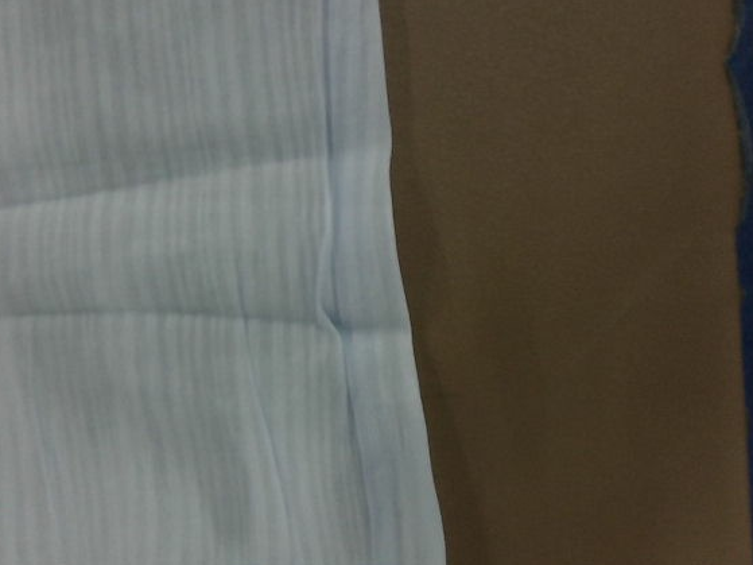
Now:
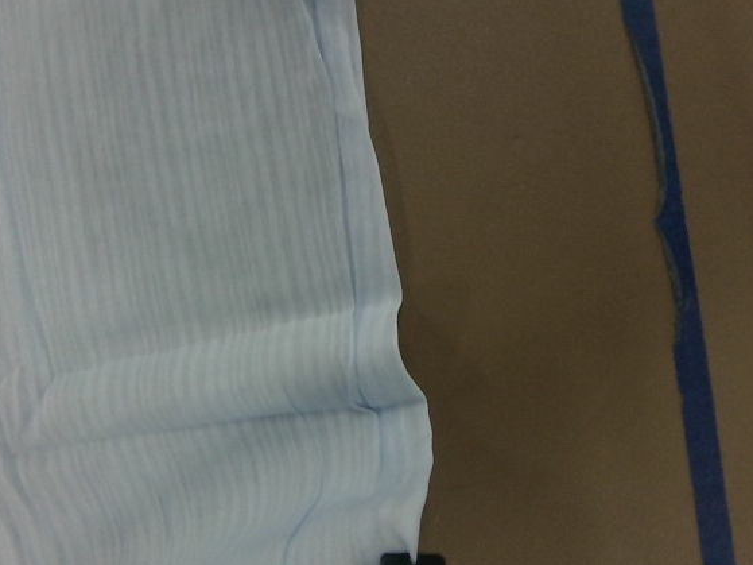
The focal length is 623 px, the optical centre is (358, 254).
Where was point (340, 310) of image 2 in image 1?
[309, 156]
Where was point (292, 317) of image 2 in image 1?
[246, 161]
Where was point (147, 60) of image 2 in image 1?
out of view
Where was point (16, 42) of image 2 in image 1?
out of view
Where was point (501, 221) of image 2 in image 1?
[529, 52]
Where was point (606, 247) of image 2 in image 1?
[661, 93]
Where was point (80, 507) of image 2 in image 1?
out of view
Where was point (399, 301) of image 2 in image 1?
[388, 149]
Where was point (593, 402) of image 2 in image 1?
[628, 294]
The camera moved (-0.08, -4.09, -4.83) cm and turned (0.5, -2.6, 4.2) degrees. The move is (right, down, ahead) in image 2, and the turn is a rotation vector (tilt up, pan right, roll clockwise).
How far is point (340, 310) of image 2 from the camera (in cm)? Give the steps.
In image 1: (309, 156)
Lens distortion: small
With the camera's turn undone = (309, 156) rotated by (-0.5, 2.6, -4.2) degrees = (331, 165)
Parallax in y = 165 - 310 = -145 px
Pixels from centre = 165 - 254 = -89 px
Depth = (focal length * move down - pixels from centre * move ahead) / parallax = (623 * (-4.09) - (-89) * (-4.83)) / (-145) = (-2548.07 - 429.87) / (-145) = -2977.94 / (-145) = 20.5 cm
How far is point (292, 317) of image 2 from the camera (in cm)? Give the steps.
In image 1: (246, 161)
Lens distortion: small
With the camera's turn undone = (246, 161) rotated by (-0.5, 2.6, -4.2) degrees = (269, 175)
Parallax in y = 175 - 317 = -142 px
Pixels from centre = 175 - 254 = -79 px
Depth = (focal length * move down - pixels from centre * move ahead) / parallax = (623 * (-4.09) - (-79) * (-4.83)) / (-142) = (-2548.07 - 381.57) / (-142) = -2929.64 / (-142) = 20.6 cm
